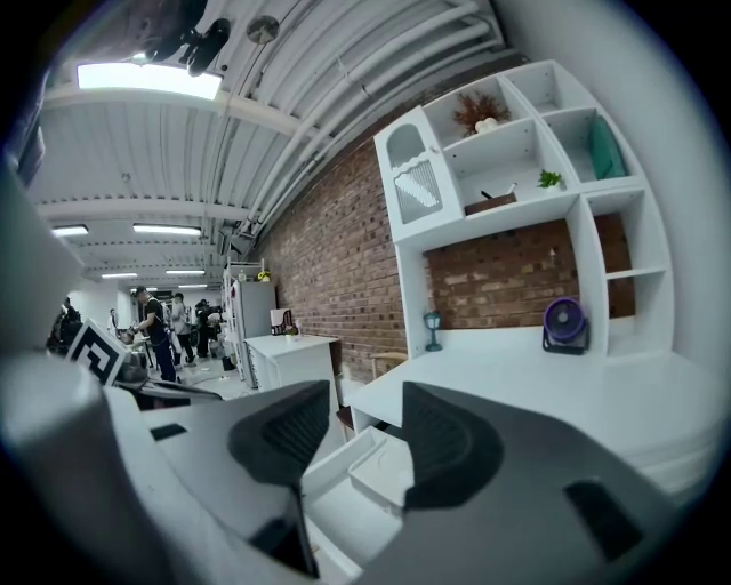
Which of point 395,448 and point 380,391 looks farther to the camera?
point 380,391

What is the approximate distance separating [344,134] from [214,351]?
5.236m

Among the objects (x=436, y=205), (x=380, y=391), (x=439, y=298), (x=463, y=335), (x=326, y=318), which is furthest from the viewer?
(x=326, y=318)

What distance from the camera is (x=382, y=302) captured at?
1171mm

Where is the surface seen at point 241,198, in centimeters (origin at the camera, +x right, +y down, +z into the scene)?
(-201.3, -154.4, 219.0)

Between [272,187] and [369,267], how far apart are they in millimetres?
2042

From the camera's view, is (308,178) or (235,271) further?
(235,271)

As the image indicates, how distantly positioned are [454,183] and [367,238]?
0.764m

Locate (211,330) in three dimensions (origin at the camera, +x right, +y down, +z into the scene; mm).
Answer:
(-4581, 1058, 4019)

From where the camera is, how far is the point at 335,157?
1.469m

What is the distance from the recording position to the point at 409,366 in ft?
2.085

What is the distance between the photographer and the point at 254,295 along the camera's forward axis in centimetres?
210.8

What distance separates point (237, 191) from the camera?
201.1 centimetres

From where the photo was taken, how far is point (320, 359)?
1334 mm

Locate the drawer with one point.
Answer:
(332, 451)

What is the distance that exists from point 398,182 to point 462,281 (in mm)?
573

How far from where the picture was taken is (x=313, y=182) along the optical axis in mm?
1725

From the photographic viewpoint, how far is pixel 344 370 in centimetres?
147.2
